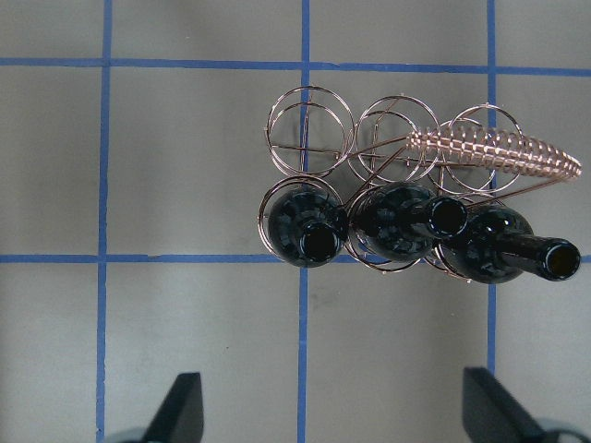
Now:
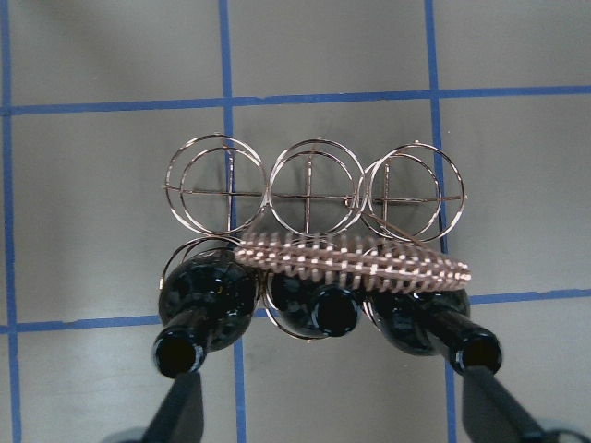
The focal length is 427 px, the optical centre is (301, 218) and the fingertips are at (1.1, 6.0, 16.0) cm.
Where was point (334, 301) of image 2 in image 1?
[447, 207]
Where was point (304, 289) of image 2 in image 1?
[398, 215]
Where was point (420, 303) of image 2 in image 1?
[494, 234]
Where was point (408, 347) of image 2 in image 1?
[478, 274]
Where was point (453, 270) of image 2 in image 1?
[568, 162]
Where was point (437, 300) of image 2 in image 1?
[508, 230]
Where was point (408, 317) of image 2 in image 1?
[479, 248]
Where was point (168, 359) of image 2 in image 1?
[314, 246]
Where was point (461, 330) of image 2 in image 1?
[541, 242]
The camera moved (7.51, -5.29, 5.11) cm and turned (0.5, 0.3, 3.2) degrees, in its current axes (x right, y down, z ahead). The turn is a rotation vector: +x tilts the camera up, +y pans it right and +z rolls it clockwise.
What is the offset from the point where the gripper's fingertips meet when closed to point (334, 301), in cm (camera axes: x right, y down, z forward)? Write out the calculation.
In image 1: (447, 207)
Lens distortion: small
With the camera's turn undone = (447, 207) rotated by (-0.5, -0.3, -3.2) degrees = (444, 203)
Parallax in x = 444 - 334 = 110 px
Pixels from centre = 444 - 301 = 143 px
Depth = (focal length × move right - pixels from centre × move ahead) / parallax = (427 × 7.51 - 143 × 5.11) / 110 = (3206.77 - 730.73) / 110 = 2476.04 / 110 = 22.5 cm
Right of the camera = (x - centre x) × depth / focal length = (334 - 301) × 22.5 / 427 = 1.7 cm
Down from the camera = (y - centre y) × depth / focal length = (301 - 218) × 22.5 / 427 = 4.4 cm
From the fingertips = (right, down, depth) - fingertips = (1.7, 4.4, 22.5) - (1.1, 6.0, 16.0) = (0.6, -1.6, 6.5) cm
Is that point where the fingertips would close? no
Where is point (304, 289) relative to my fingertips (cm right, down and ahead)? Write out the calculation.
In image 1: (398, 215)
Lens distortion: small
With the camera's turn undone = (398, 215) rotated by (-0.5, -0.3, -3.2) degrees = (395, 213)
Parallax in x = 395 - 304 = 91 px
Pixels from centre = 395 - 301 = 94 px
Depth = (focal length × move right - pixels from centre × move ahead) / parallax = (427 × 7.51 - 94 × 5.11) / 91 = (3206.77 - 480.34) / 91 = 2726.43 / 91 = 30.0 cm
Right of the camera = (x - centre x) × depth / focal length = (304 - 301) × 30.0 / 427 = 0.2 cm
Down from the camera = (y - centre y) × depth / focal length = (289 - 218) × 30.0 / 427 = 5.0 cm
From the fingertips = (right, down, depth) - fingertips = (0.2, 5.0, 30.0) - (1.1, 6.0, 16.0) = (-0.9, -1.0, 14.0) cm
Is that point where the fingertips would close? no
